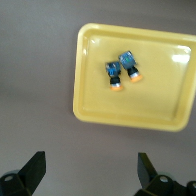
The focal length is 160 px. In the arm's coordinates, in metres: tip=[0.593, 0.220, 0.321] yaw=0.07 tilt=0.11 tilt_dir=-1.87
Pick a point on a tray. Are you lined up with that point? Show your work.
Tray: at (159, 102)
Going straight down, the gripper lands at: (102, 95)
Gap right in the picture ≈ 0.170 m
Gap up in the picture ≈ -0.021 m
Picture right, in the arm's axes = (cos(yaw), sin(yaw)) = (cos(0.07), sin(0.07)) = (0.998, 0.070)
Picture up, in the arm's axes = (-sin(yaw), cos(yaw)) = (-0.070, 0.998)
Move = gap right × picture right + gap up × picture up = 0.170 × (0.998, 0.070) + (-0.021) × (-0.070, 0.998) = (0.171, -0.009) m
New position = tip + move = (0.593, 0.220) + (0.171, -0.009) = (0.764, 0.211) m
Distance to move = √(0.171² + (-0.009)²) = 0.171 m
Lined up (within 0.02 m)? 0.171 ≥ 0.02, so no
